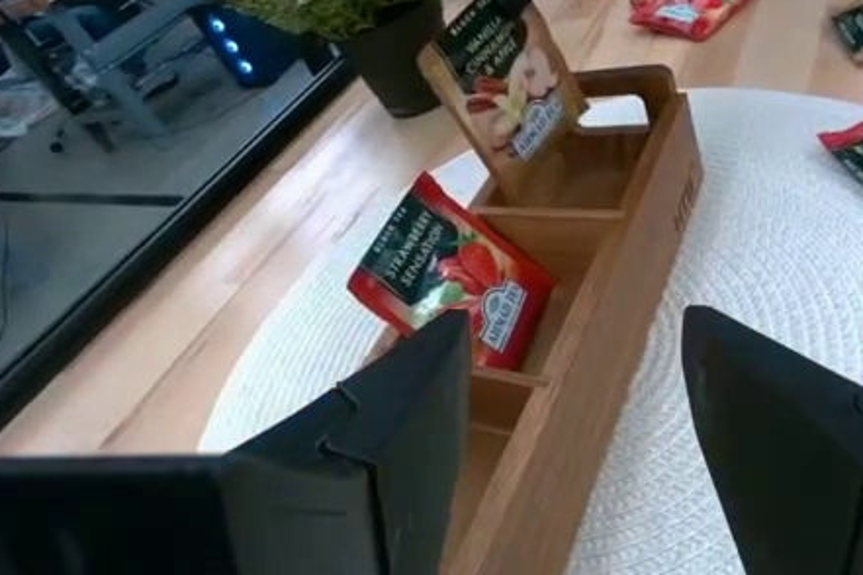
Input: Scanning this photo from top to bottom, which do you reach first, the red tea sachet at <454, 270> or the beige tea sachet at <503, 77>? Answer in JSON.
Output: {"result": "the beige tea sachet"}
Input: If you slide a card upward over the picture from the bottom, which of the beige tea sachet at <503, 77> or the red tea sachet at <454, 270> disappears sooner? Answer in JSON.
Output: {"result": "the red tea sachet"}
